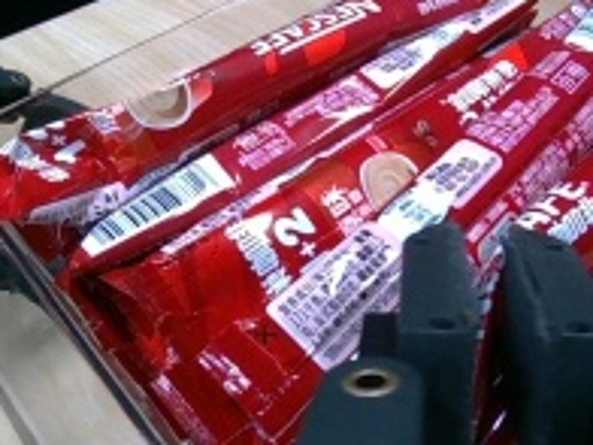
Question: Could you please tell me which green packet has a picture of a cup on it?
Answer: None of the packets is green; the ones with a picture of a cup are red.

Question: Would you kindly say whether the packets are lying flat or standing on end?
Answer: Lying down

Question: Depth check: which is nearer the camera, the spot at pixel (294,304) or the sachets near (394,125)?
Answer: spot at pixel (294,304)

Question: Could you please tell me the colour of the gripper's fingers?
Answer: The gripper's fingers are a dark blue-grey.

